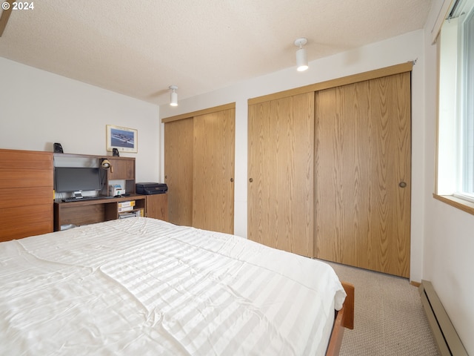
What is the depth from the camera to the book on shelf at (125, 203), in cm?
317.2
